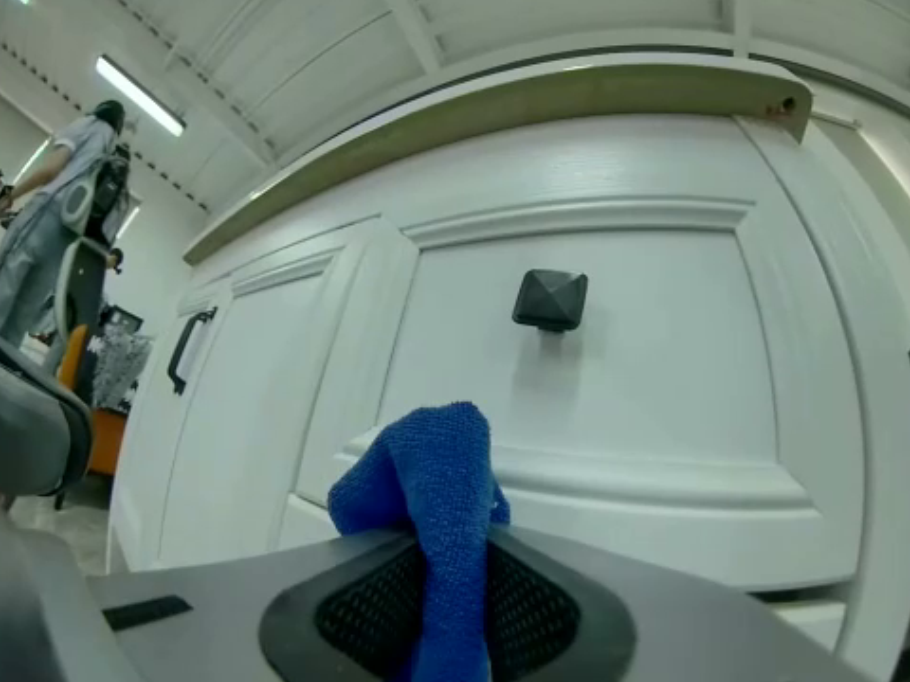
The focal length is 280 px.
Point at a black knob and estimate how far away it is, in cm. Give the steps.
Pixel: (548, 296)
Endpoints: (518, 296), (584, 305)
Apparent span = sqrt((584 - 518)**2 + (305 - 296)**2) = 67 px
True span ~ 2.9 cm
Depth = focal length * true span / apparent span = 280 * 2.9 / 67 = 12.1 cm
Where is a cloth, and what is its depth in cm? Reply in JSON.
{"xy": [431, 616], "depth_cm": 7.7}
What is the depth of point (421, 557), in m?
0.086
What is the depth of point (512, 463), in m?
0.115
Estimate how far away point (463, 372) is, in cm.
14.3
